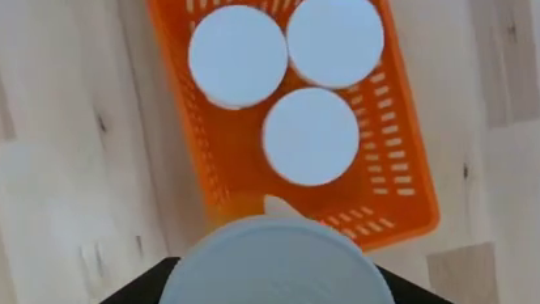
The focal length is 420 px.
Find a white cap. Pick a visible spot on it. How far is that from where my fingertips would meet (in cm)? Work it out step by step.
Where the fingertips would meet: at (268, 278), depth ~ 11.0 cm
White cap: at (335, 26), depth ~ 19.3 cm
Ahead = object depth - fingertip depth = 19.3 - 11.0 = 8.3 cm
Right of the fingertips ~ 3.8 cm
Down from the fingertips ~ -10.0 cm
Distance = sqrt(ahead**2 + right**2 + down**2) = sqrt(8.3**2 + 3.8**2 + (-10.0)**2) = 13.5 cm
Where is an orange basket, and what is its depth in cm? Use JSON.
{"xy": [375, 205], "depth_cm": 25.6}
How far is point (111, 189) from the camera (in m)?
0.261
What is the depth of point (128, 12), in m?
0.253
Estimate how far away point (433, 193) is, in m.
0.214
